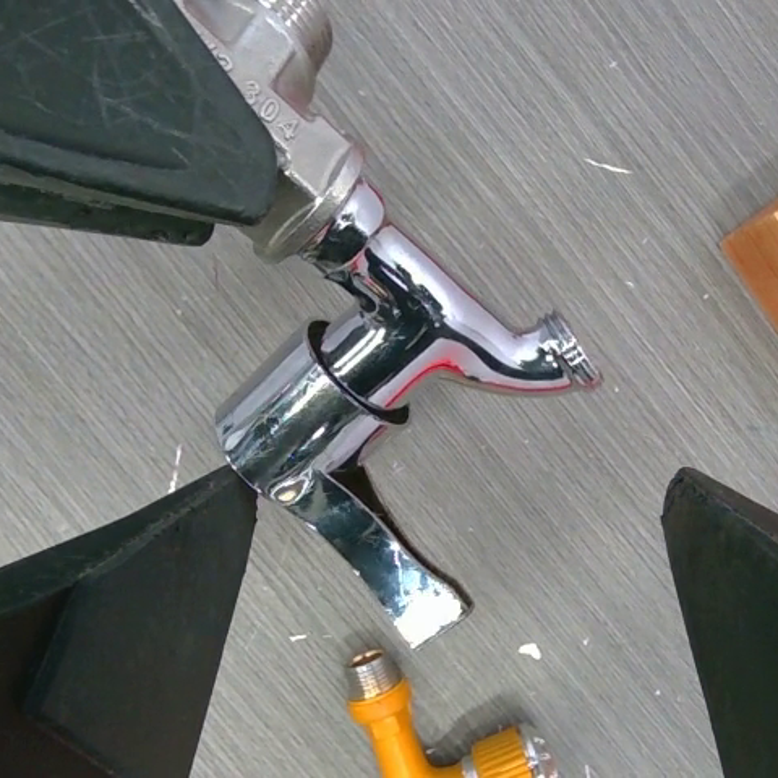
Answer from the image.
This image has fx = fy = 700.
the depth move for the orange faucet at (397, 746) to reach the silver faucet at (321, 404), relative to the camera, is closer
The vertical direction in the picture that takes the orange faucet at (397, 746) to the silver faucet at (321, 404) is up.
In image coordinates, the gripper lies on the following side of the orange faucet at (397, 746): right.
